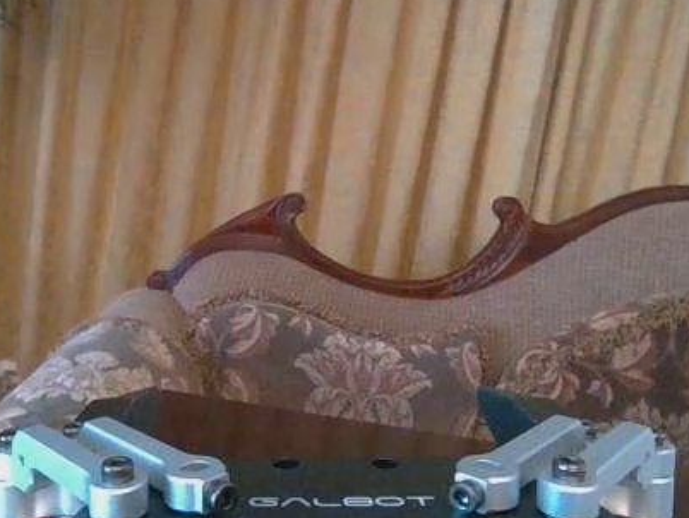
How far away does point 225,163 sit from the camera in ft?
7.363

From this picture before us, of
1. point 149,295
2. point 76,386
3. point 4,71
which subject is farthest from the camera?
point 4,71

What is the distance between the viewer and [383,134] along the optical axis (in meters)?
2.247

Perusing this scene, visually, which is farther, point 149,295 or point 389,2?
point 389,2

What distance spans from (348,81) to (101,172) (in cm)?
88.4

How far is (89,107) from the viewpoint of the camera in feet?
7.118

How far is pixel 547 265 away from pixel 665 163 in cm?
83.7

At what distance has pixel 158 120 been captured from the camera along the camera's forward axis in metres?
2.200

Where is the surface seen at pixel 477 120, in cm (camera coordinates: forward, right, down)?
(222.9, 42.8, -45.0)

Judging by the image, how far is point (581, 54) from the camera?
225.6 centimetres

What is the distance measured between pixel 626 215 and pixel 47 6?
6.087 feet

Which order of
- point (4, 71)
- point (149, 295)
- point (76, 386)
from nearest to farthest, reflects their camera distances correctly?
point (76, 386) < point (149, 295) < point (4, 71)

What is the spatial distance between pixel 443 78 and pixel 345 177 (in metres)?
0.452

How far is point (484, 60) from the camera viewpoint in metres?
2.197

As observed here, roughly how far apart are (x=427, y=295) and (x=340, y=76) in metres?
0.834

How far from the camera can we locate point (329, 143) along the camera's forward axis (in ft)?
7.365

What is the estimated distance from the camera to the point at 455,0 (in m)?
2.184

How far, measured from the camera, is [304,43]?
2175 millimetres

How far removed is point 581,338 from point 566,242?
1.036 feet

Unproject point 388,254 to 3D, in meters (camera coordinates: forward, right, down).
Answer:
(2.331, 0.145, -0.016)

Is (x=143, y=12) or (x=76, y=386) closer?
(x=76, y=386)

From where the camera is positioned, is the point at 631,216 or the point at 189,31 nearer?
the point at 631,216

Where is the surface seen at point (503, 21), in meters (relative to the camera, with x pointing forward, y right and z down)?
(2.186, 0.503, -0.760)
